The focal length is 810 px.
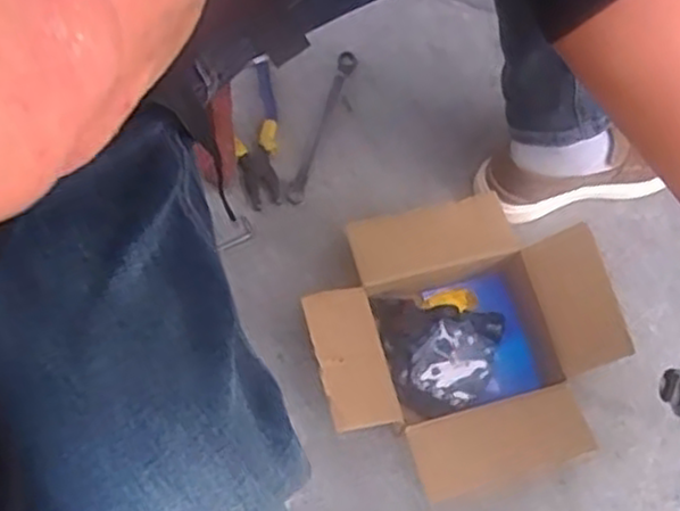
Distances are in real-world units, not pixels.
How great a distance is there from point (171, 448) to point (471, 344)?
0.54m

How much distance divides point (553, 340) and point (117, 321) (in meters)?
0.55

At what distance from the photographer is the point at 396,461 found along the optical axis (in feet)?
2.81

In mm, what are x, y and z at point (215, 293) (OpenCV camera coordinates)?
(-69, 21, 449)

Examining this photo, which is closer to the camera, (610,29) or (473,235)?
(610,29)

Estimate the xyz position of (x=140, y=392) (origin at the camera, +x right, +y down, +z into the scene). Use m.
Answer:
(-0.089, 0.061, 0.362)

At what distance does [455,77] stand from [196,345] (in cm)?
71.5

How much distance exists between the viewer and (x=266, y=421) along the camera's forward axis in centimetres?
39.3

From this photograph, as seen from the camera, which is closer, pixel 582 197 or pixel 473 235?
pixel 473 235

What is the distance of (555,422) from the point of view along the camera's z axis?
775 mm

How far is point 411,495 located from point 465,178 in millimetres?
380

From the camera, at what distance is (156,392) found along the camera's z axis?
1.189 ft

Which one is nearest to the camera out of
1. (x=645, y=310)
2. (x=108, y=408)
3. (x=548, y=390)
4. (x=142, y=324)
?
(x=108, y=408)

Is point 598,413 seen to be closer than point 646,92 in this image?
No

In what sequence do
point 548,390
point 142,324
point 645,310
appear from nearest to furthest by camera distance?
1. point 142,324
2. point 548,390
3. point 645,310

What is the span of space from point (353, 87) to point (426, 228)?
24.3 centimetres

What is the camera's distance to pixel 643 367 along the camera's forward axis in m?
0.90

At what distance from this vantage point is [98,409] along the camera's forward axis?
358 millimetres

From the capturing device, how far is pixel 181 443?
13.68 inches

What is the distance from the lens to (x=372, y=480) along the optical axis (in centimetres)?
84.8

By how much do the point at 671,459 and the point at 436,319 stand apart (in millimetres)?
305

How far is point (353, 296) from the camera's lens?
0.81 m

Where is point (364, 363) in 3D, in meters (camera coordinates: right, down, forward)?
(0.024, 0.106, 0.784)
